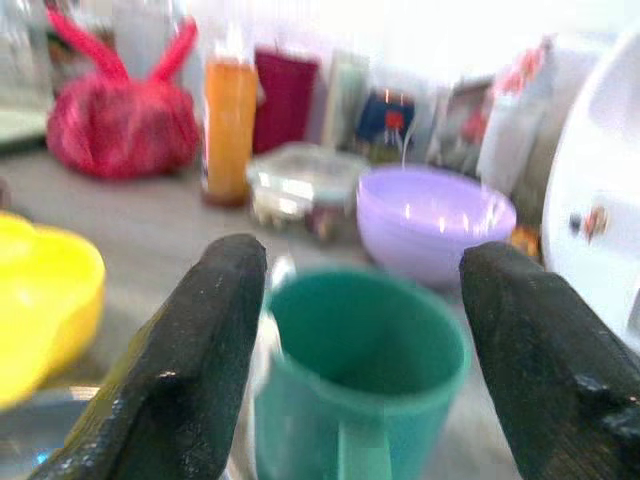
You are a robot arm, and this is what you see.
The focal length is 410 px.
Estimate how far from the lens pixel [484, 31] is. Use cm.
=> Approximately 53.6 centimetres.
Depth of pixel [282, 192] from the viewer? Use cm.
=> Approximately 38.8 centimetres.
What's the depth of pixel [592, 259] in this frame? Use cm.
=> Approximately 31.8 centimetres.
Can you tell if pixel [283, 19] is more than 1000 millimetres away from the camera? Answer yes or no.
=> No.
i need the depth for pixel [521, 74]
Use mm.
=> Approximately 489 millimetres.
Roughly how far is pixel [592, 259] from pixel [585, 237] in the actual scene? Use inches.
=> Approximately 0.7 inches.
